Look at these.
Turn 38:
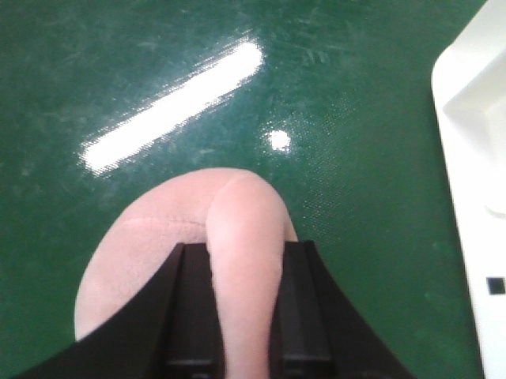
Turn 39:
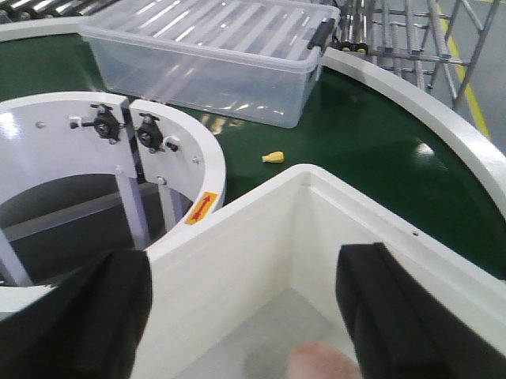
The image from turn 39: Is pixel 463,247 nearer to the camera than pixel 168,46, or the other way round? Out of pixel 168,46 and pixel 463,247, closest to the camera is pixel 463,247.
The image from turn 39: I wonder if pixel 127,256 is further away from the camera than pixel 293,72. No.
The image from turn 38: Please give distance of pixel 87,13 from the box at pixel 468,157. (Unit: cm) The vector from pixel 87,13 to the box at pixel 468,157 has a length of 19.4 cm.
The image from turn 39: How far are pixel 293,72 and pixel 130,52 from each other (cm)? As the crow flies, pixel 293,72 to pixel 130,52 is 40.7 cm.
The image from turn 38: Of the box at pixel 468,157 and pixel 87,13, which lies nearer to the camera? Of the box at pixel 468,157 and pixel 87,13, the shallower in depth is the box at pixel 468,157.
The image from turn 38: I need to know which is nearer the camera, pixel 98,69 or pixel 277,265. Between pixel 98,69 and pixel 277,265, the lens is nearest to pixel 277,265.
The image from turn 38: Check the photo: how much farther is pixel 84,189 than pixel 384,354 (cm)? With pixel 384,354 set to zero depth, pixel 84,189 sits at 10.4 cm.
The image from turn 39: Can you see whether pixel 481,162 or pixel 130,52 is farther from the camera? Given pixel 481,162 and pixel 130,52, the farther one from the lens is pixel 130,52.
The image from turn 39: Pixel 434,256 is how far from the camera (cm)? Seen from the camera, pixel 434,256 lies at a depth of 36.7 cm.
